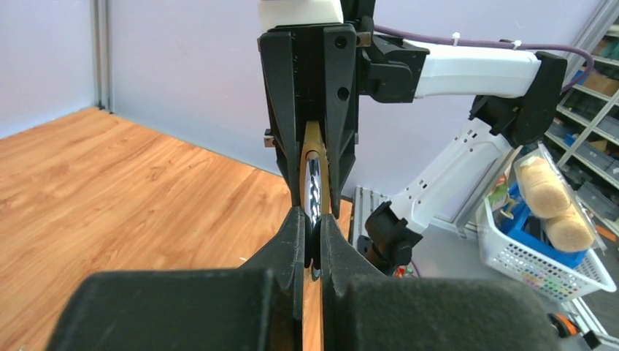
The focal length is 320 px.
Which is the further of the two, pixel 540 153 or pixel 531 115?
pixel 540 153

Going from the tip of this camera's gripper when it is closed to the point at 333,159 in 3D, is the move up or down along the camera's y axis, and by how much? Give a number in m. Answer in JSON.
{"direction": "up", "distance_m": 0.031}

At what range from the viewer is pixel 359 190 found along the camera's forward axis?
0.862 meters

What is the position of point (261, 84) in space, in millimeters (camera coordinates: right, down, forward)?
(-132, -233, 780)

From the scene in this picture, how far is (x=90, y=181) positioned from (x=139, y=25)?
0.410 metres

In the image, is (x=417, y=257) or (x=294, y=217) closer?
(x=294, y=217)

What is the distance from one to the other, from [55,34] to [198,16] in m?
0.294

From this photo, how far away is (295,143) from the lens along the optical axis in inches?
8.22

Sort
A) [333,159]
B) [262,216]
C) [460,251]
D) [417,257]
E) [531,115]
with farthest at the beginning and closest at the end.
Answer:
[460,251] → [417,257] → [262,216] → [531,115] → [333,159]

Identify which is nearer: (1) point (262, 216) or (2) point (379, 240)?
(2) point (379, 240)

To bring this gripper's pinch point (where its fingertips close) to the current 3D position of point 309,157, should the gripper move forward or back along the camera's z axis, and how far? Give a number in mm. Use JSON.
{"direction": "forward", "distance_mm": 34}

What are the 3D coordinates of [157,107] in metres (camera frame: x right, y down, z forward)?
(-0.428, -0.194, 0.849)

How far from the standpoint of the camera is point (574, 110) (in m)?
4.381

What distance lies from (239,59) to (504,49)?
1.876 ft

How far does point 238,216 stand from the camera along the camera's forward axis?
0.629 metres

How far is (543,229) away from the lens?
71.8 centimetres

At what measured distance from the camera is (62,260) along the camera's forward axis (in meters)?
0.439

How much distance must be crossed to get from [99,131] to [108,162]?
0.439 feet

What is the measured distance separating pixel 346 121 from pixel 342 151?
2.8 cm

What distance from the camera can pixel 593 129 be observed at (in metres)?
4.090

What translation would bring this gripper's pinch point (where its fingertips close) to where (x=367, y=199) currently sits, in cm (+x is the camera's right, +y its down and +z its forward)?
(14.0, 3.6, 69.2)

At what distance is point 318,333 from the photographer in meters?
0.469

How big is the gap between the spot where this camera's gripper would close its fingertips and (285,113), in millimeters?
88

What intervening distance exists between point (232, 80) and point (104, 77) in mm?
343

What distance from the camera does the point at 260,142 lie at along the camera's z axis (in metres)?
0.857

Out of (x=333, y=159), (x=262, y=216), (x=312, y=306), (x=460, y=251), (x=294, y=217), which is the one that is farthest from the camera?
(x=460, y=251)

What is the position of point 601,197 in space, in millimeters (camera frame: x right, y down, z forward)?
(3485, 221, 3785)
